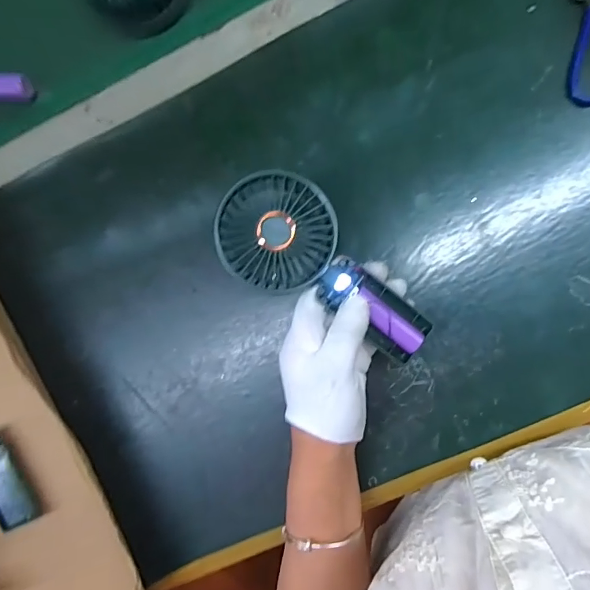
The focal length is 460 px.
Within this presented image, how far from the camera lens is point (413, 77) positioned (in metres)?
0.395

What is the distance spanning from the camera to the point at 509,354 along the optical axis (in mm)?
374

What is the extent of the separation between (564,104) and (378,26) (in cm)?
16.5

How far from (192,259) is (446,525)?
0.999ft

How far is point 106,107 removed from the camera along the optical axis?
17.94 inches

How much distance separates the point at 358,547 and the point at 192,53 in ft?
1.465

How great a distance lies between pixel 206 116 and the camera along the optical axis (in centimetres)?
43.7

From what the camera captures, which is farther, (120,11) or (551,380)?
(120,11)

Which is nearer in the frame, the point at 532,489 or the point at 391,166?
the point at 532,489

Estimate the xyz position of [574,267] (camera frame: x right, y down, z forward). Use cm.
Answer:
(23.2, -2.3, 36.1)

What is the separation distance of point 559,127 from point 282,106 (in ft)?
0.757

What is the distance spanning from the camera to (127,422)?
44.9cm

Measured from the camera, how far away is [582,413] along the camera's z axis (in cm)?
35.4

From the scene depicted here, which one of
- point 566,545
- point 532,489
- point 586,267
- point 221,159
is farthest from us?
point 221,159

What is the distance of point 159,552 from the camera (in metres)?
0.441

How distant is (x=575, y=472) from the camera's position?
0.813ft

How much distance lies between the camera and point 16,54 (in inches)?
23.02

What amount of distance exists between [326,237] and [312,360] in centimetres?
9.2

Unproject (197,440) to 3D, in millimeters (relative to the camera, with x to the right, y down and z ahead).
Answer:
(-90, 139, 440)

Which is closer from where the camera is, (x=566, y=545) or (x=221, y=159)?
(x=566, y=545)

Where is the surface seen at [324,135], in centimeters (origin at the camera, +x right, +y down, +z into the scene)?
(2.8, -13.5, 41.3)

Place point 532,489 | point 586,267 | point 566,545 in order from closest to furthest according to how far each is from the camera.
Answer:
1. point 566,545
2. point 532,489
3. point 586,267

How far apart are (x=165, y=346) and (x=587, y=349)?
0.371 m
